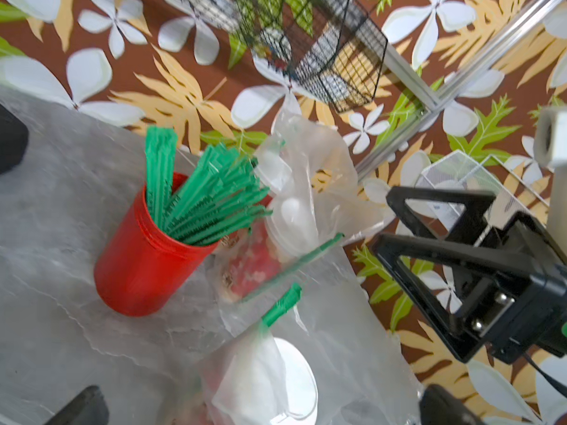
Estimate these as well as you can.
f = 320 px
### How far away from the viewer does pixel (211,66) sit?
A: 19 cm
B: 60 cm
C: 10 cm
D: 33 cm
B

### Estimate how far from the lens pixel (169,41) is.
A: 54 cm
B: 29 cm
A

### Which is nearer in depth, pixel (64,264) or pixel (539,147)?
A: pixel (64,264)
B: pixel (539,147)
B

### At what distance from the camera does pixel (94,216) appear?
A: 11 cm
B: 28 cm
C: 44 cm
D: 18 cm
C

### Is pixel (192,33) less than 32 cm out from the lens?
A: No
B: Yes
A

